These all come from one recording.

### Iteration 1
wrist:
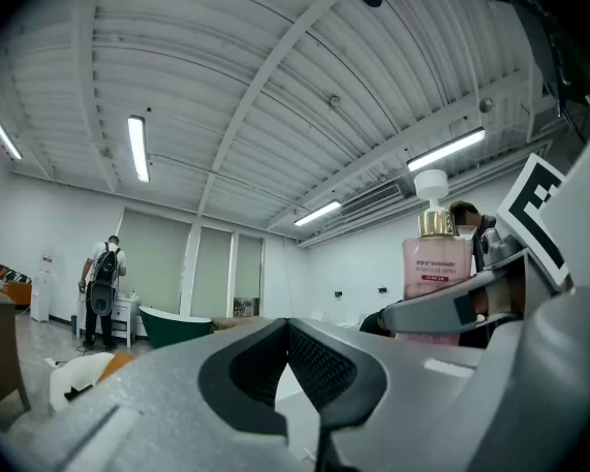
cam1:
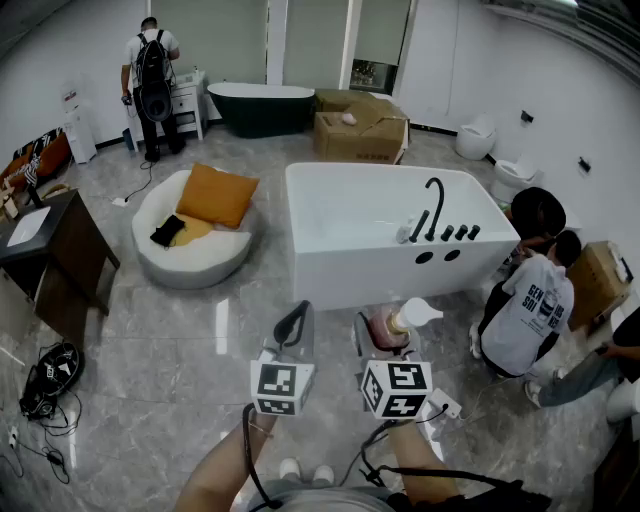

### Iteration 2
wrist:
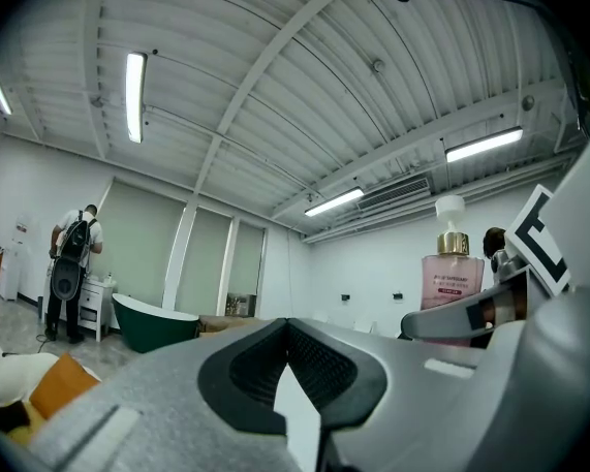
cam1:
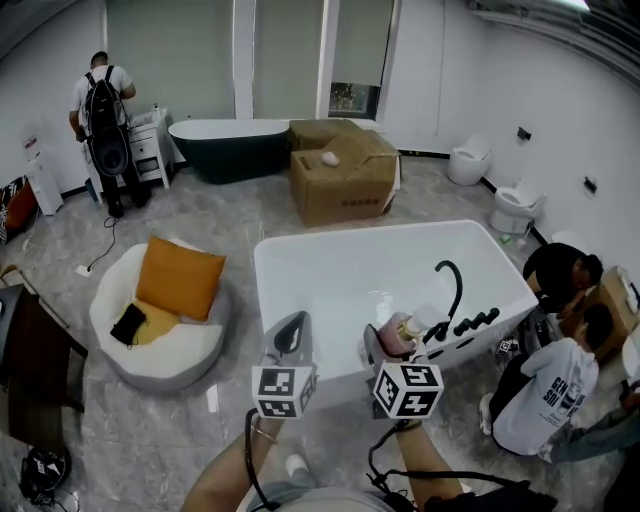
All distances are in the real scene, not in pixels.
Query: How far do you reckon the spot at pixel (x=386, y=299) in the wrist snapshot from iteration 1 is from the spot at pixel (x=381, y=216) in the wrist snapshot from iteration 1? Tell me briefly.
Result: They're about 1.80 m apart.
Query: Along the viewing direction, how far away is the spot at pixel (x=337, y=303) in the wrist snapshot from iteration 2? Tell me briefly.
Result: About 3.59 m from the camera.
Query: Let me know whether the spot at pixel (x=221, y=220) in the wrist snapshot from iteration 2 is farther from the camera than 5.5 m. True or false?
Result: False
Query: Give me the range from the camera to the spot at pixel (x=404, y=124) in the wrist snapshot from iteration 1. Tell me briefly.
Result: Roughly 1.64 m.
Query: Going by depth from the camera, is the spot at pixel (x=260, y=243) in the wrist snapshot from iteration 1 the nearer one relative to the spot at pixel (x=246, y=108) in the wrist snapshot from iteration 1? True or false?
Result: False
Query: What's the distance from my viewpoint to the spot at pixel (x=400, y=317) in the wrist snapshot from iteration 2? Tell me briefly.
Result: Somewhere near 2.48 m.
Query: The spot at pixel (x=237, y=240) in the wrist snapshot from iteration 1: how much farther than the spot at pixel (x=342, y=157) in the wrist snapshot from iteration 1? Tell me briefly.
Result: Close to 1.64 m.
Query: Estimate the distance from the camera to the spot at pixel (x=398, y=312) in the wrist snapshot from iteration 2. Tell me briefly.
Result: It's roughly 2.54 m from the lens.
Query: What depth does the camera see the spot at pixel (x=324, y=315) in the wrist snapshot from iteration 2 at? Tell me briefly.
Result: Depth: 3.40 m.
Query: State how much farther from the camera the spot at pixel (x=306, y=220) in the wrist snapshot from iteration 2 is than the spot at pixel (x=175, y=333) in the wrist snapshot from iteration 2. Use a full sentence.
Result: The spot at pixel (x=306, y=220) in the wrist snapshot from iteration 2 sits 2.58 m further back.
